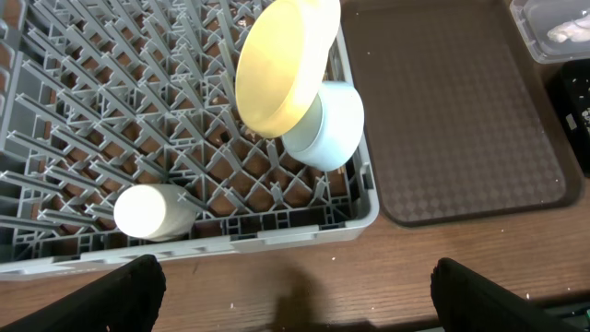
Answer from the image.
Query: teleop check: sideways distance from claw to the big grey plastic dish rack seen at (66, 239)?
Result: Left 12 inches
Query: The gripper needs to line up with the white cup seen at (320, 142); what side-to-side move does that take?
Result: Right 1 inch
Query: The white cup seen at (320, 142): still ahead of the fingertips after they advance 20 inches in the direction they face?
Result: No
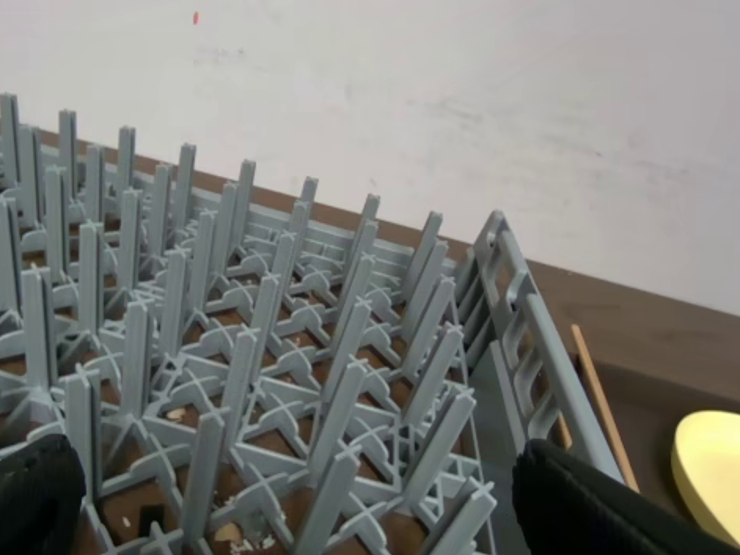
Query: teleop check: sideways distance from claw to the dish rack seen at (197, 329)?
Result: Left 3 inches
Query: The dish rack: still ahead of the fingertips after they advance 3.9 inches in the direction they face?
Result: Yes
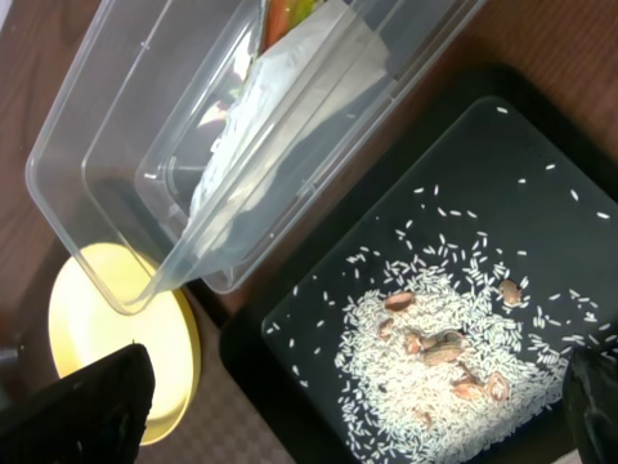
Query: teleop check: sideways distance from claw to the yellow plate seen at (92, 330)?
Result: Left 10 inches
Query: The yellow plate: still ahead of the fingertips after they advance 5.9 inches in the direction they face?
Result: Yes
